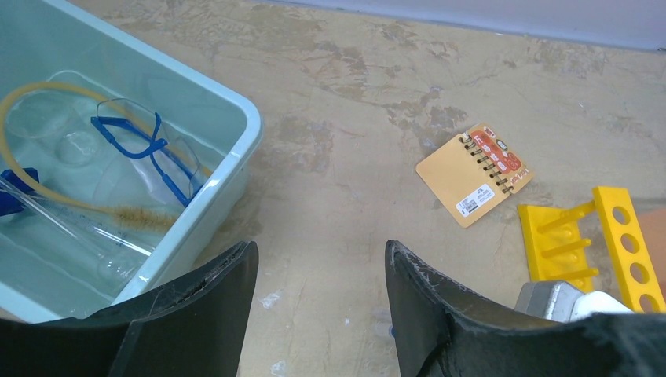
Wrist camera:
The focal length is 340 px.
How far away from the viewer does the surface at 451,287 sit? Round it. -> About 9 centimeters from the camera.
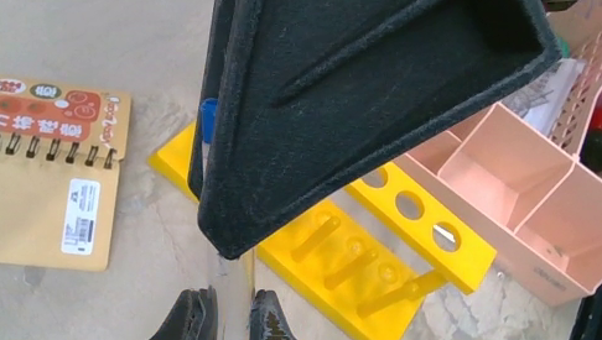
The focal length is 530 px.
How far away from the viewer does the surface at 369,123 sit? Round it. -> About 12 centimeters from the camera.
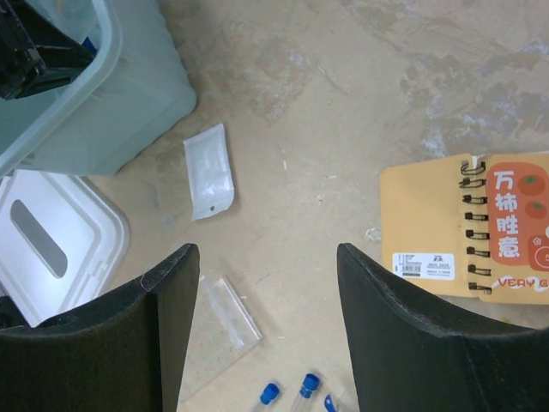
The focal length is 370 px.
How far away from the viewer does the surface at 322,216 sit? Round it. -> About 35 centimeters from the camera.
